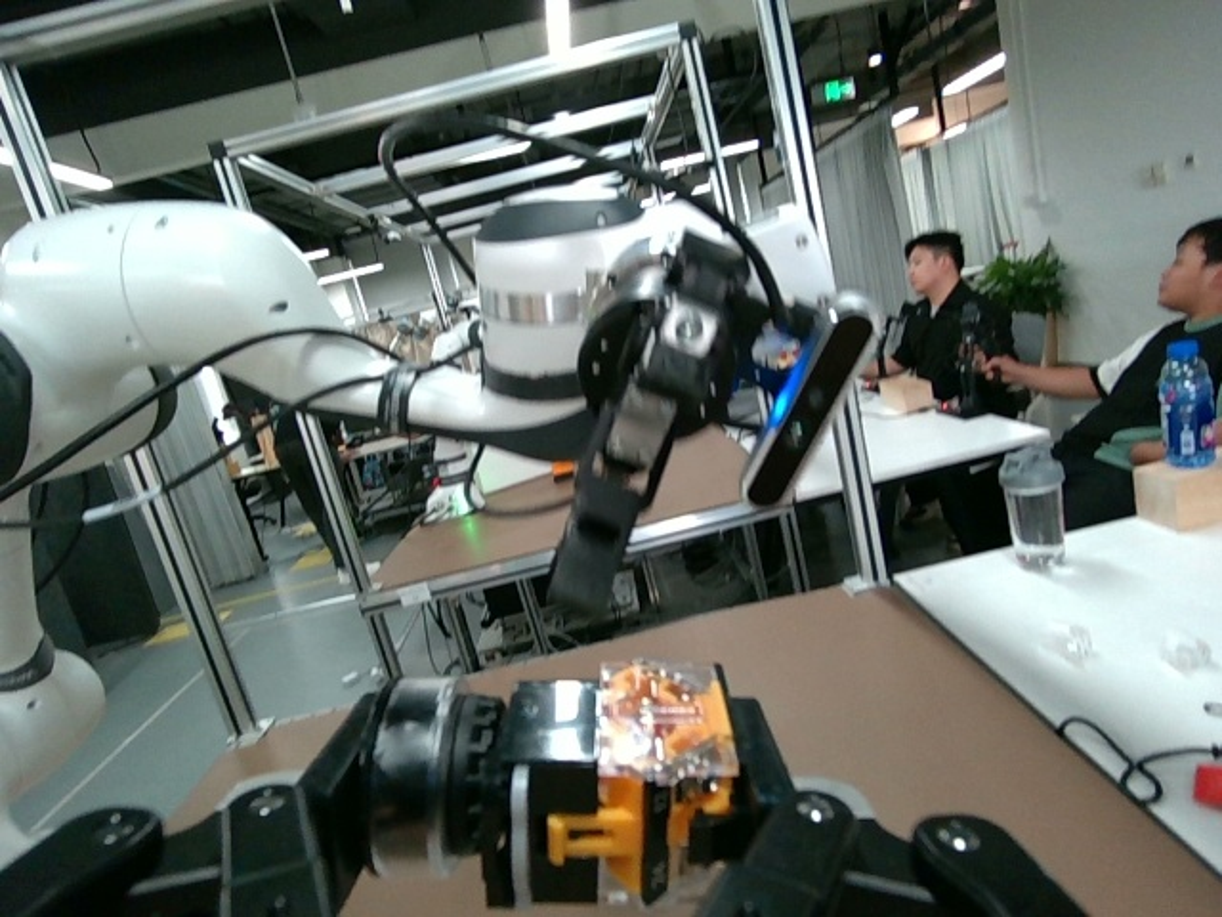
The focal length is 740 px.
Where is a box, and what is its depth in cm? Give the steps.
Pixel: (1177, 497)
Opposite edges: (1178, 469), (1178, 530)
Apparent size = 530 - 469 = 61 px
Physical size ≈ 10.3 cm
Distance = focal length · physical size / apparent size = 740 · 10.3 / 61 = 125.0 cm
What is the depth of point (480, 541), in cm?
218.1
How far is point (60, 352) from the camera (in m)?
0.426
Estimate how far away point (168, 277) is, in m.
0.418
